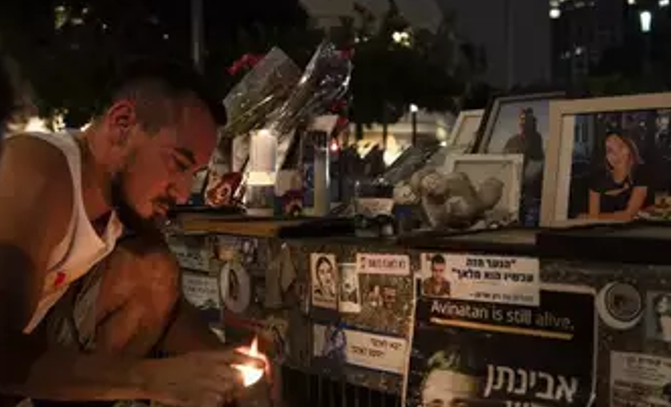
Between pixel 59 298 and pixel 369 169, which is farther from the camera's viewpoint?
pixel 369 169

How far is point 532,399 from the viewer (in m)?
2.48

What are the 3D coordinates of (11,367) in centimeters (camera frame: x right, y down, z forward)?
(-82, 42, 243)

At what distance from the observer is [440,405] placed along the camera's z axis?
2678 millimetres

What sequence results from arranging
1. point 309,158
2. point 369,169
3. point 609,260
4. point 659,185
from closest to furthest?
point 609,260 → point 659,185 → point 309,158 → point 369,169

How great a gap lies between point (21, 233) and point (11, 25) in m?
25.1

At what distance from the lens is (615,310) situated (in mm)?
2338

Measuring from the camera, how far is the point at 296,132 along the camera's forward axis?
4.03m

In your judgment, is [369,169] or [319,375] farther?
[369,169]

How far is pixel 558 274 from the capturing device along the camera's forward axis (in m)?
2.42

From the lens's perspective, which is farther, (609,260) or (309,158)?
(309,158)

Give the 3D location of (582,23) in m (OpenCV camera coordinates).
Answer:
(18.60, -13.63, 76.82)

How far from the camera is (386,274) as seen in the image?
286 cm

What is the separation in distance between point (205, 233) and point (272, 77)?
0.94 meters

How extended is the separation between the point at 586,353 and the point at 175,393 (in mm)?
1102

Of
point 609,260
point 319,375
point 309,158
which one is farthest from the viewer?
point 309,158

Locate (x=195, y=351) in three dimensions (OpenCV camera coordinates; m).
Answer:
(-0.45, 0.47, 3.12)

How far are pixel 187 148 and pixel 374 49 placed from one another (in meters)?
23.8

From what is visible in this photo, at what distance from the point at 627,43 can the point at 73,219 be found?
6733 cm

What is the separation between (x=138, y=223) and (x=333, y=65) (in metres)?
1.26

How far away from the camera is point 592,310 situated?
2377mm

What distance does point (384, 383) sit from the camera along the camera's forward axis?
2.94 meters

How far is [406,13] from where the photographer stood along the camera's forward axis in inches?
1808
